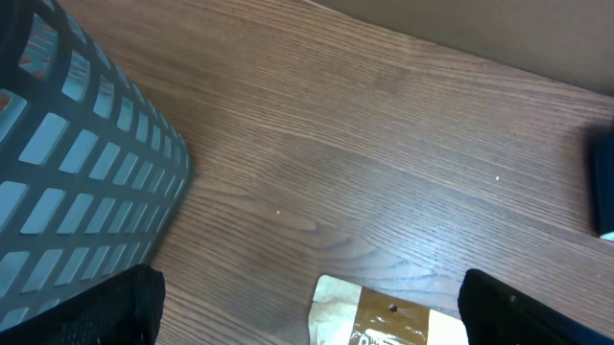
In gripper coordinates, how is the Pantree snack bag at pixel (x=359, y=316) offset from the fingertips? Answer in inches. -> right: 1.9 inches / down: 7.1 inches / forward: 5.3 inches
